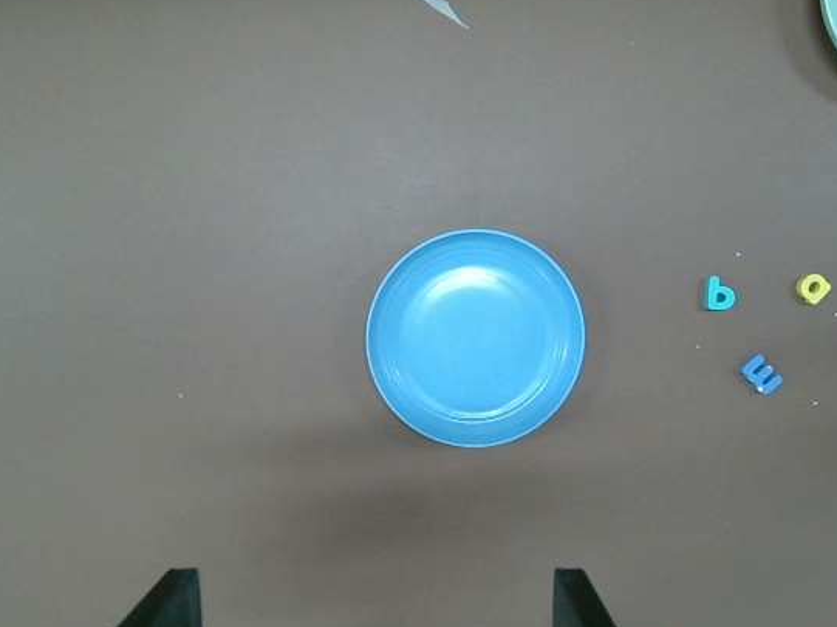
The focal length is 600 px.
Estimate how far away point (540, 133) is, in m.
0.54
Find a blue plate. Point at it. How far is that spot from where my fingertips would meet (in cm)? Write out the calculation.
Where the fingertips would meet: pixel (378, 582), depth: about 16.4 cm
Blue plate: pixel (475, 324), depth: about 55.6 cm
Forward = object depth - fingertip depth = 55.6 - 16.4 = 39.2 cm
Right of the fingertips: about 6.5 cm
Down from the fingertips: about -9.1 cm
Straight-line distance = sqrt(forward^2 + right^2 + down^2) = sqrt(39.2^2 + 6.5^2 + (-9.1)^2) = 40.8 cm
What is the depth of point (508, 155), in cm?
54.5
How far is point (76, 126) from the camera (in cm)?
53.8
